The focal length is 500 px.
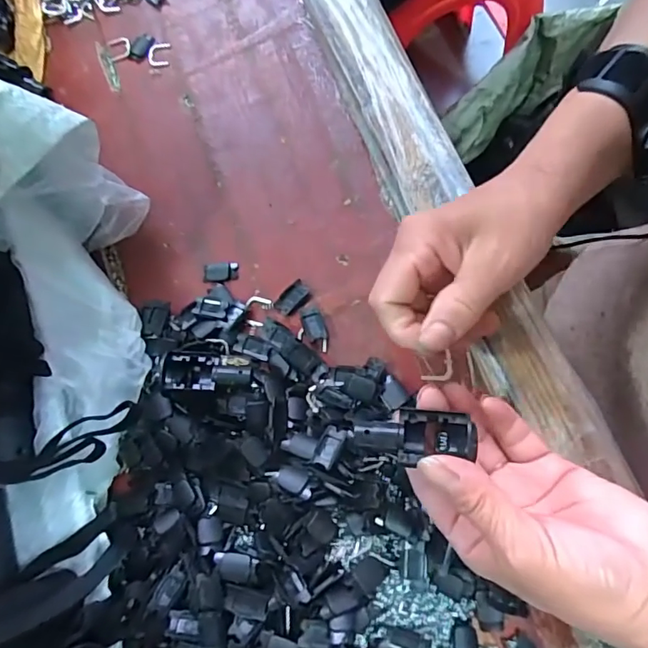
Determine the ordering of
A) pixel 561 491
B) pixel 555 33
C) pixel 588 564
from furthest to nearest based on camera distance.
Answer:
1. pixel 555 33
2. pixel 561 491
3. pixel 588 564

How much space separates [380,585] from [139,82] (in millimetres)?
391

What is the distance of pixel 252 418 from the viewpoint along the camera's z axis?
0.29 metres

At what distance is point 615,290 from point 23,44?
49.6cm

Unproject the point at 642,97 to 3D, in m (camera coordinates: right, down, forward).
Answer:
(0.160, -0.114, 0.250)

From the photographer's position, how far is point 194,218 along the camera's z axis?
351mm

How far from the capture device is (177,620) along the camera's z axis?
0.26m

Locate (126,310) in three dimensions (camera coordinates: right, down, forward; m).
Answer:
(-0.130, -0.009, 0.326)

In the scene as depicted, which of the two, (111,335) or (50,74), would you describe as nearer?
(111,335)

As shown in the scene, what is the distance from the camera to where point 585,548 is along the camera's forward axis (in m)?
0.19

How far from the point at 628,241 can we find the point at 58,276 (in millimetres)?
412

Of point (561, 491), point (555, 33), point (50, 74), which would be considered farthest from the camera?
point (555, 33)

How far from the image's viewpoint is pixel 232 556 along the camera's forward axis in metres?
0.27

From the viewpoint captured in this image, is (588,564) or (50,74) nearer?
(588,564)

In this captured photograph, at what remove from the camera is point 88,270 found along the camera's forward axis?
322 mm

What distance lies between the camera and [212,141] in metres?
0.36

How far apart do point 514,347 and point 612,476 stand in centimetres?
8.1

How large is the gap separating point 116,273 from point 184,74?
16.0cm

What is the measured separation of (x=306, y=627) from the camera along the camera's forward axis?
0.25 meters

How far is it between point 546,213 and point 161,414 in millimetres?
238

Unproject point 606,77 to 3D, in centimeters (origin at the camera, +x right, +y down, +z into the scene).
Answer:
(14.4, -12.5, 25.3)

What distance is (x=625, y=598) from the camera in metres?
0.18

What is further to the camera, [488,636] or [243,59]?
[243,59]
